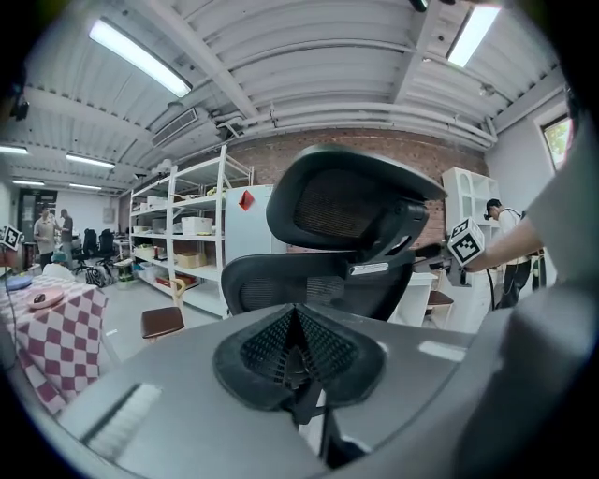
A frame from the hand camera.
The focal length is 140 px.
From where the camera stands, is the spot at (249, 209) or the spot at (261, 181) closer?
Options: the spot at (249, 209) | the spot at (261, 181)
the spot at (249, 209)
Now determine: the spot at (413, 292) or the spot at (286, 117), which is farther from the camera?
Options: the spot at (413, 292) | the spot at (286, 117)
the spot at (286, 117)
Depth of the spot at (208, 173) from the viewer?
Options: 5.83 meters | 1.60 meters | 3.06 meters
1.60 meters
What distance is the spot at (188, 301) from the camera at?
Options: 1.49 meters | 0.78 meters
1.49 meters
